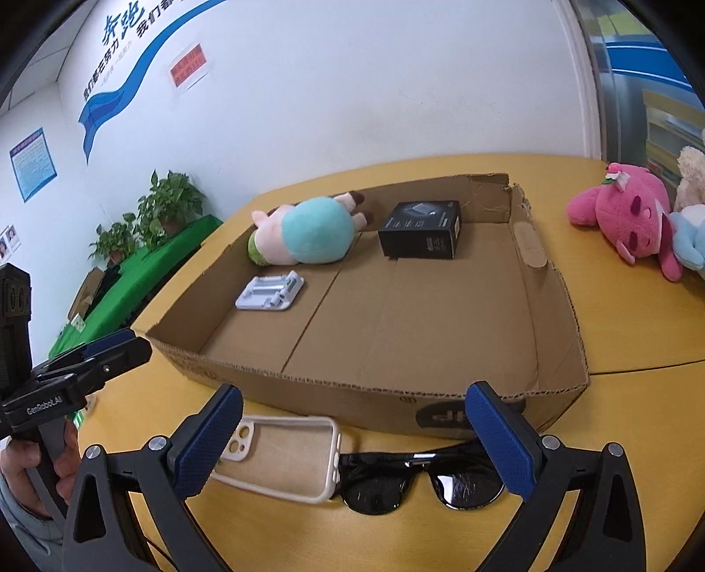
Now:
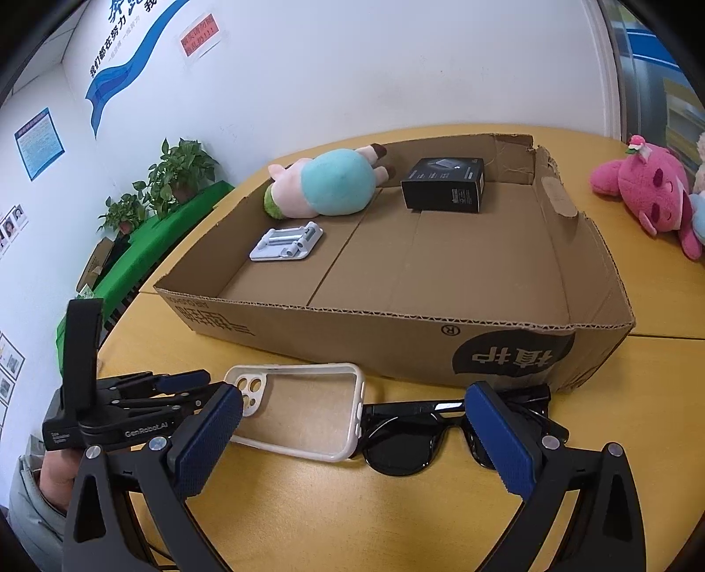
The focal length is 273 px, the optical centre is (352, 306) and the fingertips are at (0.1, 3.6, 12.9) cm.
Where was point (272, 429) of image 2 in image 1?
[259, 472]
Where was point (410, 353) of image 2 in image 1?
[378, 413]
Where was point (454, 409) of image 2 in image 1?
[421, 459]
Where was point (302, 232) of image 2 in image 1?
[283, 283]
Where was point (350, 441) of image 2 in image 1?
[329, 486]
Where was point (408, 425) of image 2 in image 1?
[382, 469]
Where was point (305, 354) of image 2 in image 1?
[288, 406]
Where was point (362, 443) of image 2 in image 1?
[340, 486]
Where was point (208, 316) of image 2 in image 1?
[198, 368]
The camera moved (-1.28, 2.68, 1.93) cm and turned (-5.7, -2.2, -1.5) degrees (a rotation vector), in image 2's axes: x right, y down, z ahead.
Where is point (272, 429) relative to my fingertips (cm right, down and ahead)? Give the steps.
Same point in image 1: (259, 472)
Lens distortion: too large to triangulate
Depth by eye ≈ 20.8 cm
Right of the camera ≈ -6.8 cm
Down from the camera ≈ 10.4 cm
Offset = (right, down, depth) - fingertips = (-6.8, 10.4, 20.8) - (0.1, 3.6, 12.9) = (-6.9, 6.8, 7.9) cm
Would the fingertips close on that exact spot? no
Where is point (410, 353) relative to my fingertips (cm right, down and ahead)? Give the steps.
Same point in image 1: (378, 413)
Lens distortion: too large to triangulate
Depth by eye ≈ 16.2 cm
Right of the camera = (x - centre x) * depth / focal length = (410 - 352) * 16.2 / 273 = 3.4 cm
Down from the camera = (y - centre y) * depth / focal length = (353 - 306) * 16.2 / 273 = 2.8 cm
Offset = (right, down, depth) - fingertips = (3.4, 2.8, 16.2) - (0.1, 3.6, 12.9) = (3.3, -0.8, 3.3) cm
Would the fingertips close on that exact spot? no
